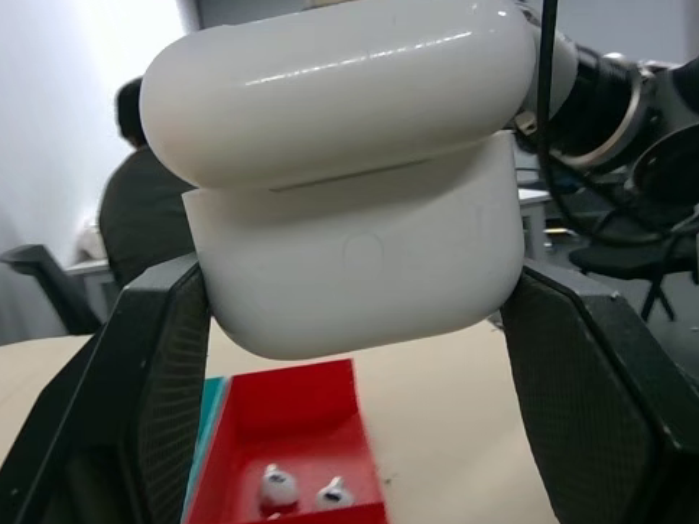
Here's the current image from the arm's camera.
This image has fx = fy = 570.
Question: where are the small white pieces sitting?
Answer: They are inside the red box on the table.

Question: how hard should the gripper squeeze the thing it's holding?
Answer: Gently, just enough to avoid slipping

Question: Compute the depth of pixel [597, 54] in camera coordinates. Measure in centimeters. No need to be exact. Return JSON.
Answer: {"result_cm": 29}

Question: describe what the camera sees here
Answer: A black two-jaw gripper holds a glossy white case with its lid open above a pale table, with a red box holding small white items below and a person in dark clothing in the background.

